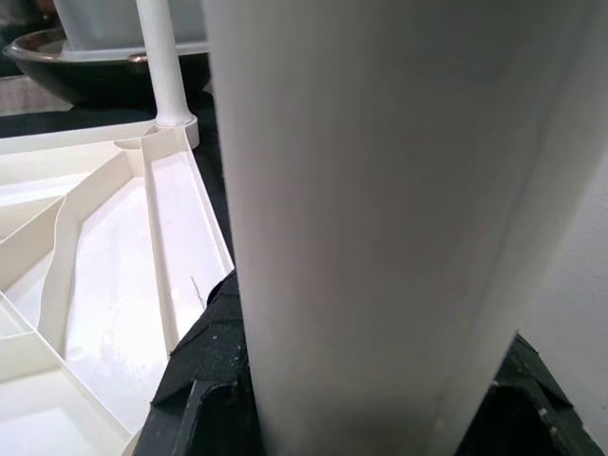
Q: How far is pixel (321, 215) from where the picture was taken? Tell me briefly.
A: Its depth is about 1.9 inches.
Q: How far into the scene is pixel (348, 432), counting from the camera? Tell me briefly.
A: The depth is 2.3 inches.
Q: How far would I have to move to get from pixel (263, 423) to pixel (512, 250) in a straight line? Tell me briefly.
A: About 1.8 inches apart.
Q: Can you tell how far pixel (381, 270) is from the camera? Tell me briefly.
A: I'd say 2.0 inches.
Q: How far is pixel (263, 423) from me, looking through this camera? Tell me briefly.
A: 2.5 inches, roughly.
Q: How far from pixel (348, 432) is pixel (209, 325)? Tell me briefly.
A: Straight line: 1.2 inches.
Q: Is pixel (512, 250) less than 1 inch out from the lens? Answer yes or no.
A: No
